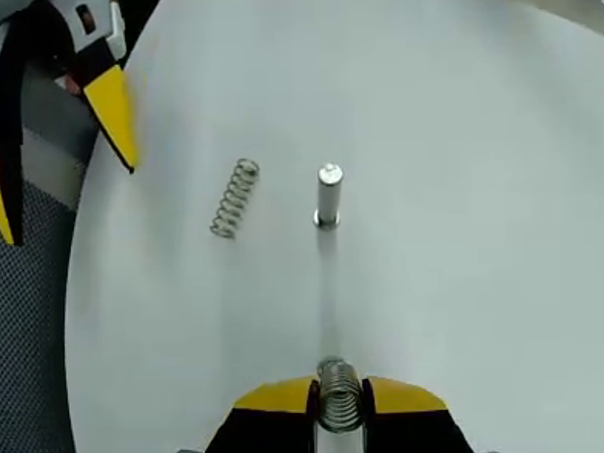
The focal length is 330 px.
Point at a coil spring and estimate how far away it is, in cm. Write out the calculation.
Position in the image: (245, 174)
Endpoints: (220, 235), (250, 160)
Apparent size = sqrt((250 - 220)**2 + (235 - 160)**2) = 81 px
Real size ~ 5.3 cm
Distance = focal length * real size / apparent size = 330 * 5.3 / 81 = 21.6 cm
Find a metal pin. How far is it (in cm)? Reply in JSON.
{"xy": [332, 174], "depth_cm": 15.3}
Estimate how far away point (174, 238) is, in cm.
19.8
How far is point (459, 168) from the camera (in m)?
0.226
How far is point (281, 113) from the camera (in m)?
0.235
